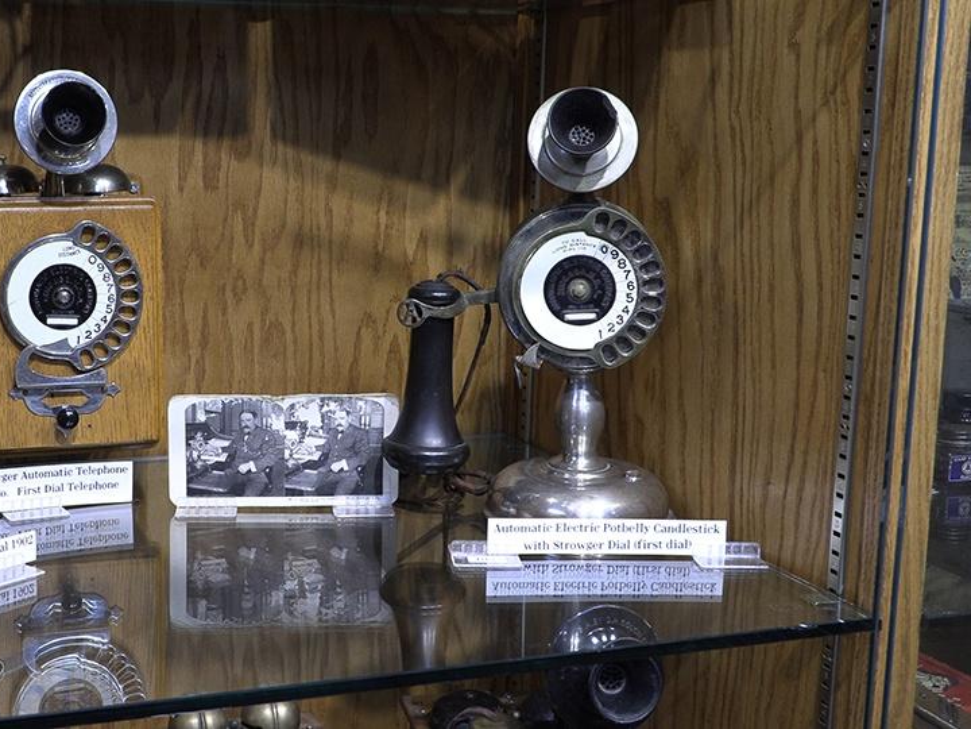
| the black and white photograph at 279,447 camera range | 1.68 meters |
| the silver metal stand at 577,471 distance from the wall-mounted wooden telephone at 27,297 | 0.47 meters |
| measured depth of the spot at pixel 62,242 | 1.60 meters |
| camera depth of the silver metal stand at 577,471 | 1.61 meters |
| distance camera to the small printed card at 604,535 | 1.55 meters |
